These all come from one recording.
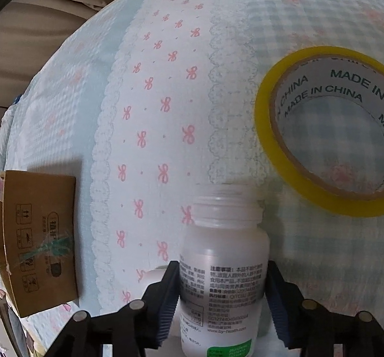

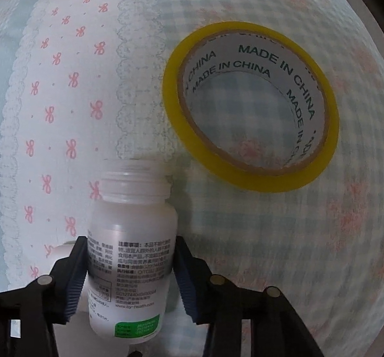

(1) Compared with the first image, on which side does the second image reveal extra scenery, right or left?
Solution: Right
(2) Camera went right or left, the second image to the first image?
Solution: Left
